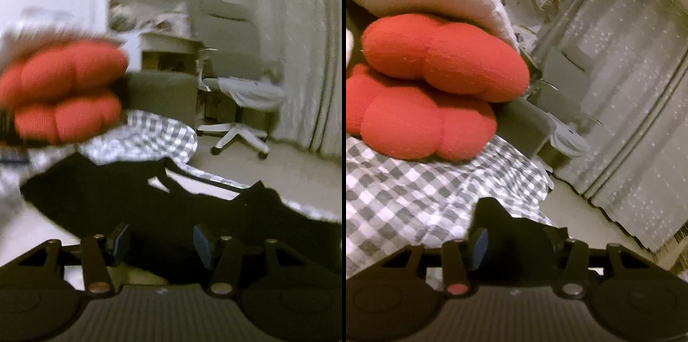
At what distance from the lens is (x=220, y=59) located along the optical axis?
1.196 metres

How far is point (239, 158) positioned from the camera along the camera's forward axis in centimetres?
121.5

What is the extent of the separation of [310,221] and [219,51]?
129.0 cm

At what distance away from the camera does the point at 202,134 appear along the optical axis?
1491 millimetres

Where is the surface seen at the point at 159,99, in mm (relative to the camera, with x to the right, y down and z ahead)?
(-28, -189, 528)

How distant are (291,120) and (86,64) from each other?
4.893 feet

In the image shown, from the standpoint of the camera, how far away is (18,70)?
330mm

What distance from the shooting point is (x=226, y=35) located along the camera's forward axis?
3.898ft

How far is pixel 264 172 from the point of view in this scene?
1097mm

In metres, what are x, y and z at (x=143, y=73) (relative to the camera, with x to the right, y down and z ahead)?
(-0.074, -0.278, 0.544)

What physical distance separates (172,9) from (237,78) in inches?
35.18

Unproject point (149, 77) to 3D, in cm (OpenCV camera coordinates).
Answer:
(-5.6, -25.5, 52.7)

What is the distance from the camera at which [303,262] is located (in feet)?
0.204

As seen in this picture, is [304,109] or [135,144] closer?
[135,144]

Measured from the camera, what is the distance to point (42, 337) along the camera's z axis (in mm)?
29

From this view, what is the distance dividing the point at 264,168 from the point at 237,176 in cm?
21.8

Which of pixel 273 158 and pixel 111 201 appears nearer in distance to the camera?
pixel 111 201

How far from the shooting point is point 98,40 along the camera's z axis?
46.7cm

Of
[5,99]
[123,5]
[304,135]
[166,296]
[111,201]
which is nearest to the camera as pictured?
[166,296]

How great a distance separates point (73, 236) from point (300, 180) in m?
1.207

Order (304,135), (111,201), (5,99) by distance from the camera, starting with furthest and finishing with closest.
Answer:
(304,135)
(5,99)
(111,201)

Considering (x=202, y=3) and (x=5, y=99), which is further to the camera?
(x=202, y=3)

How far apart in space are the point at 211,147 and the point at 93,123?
0.987m
